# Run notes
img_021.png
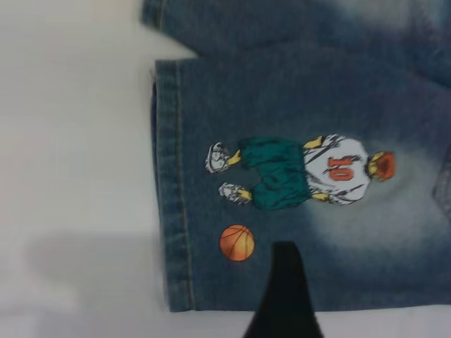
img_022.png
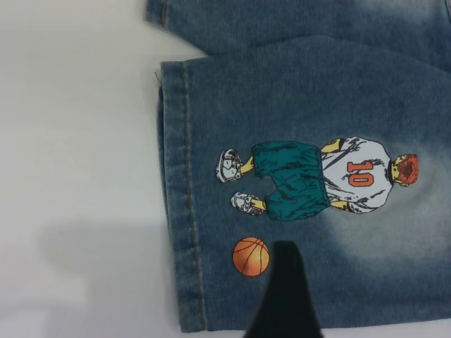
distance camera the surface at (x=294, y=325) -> I'd estimate 8.4 cm.
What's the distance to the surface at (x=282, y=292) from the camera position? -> About 9.7 cm from the camera.
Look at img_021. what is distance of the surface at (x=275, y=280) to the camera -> 10.2 cm from the camera.
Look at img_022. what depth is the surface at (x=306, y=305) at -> 9.2 cm.
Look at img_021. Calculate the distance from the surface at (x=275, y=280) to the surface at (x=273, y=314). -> approx 1.4 cm
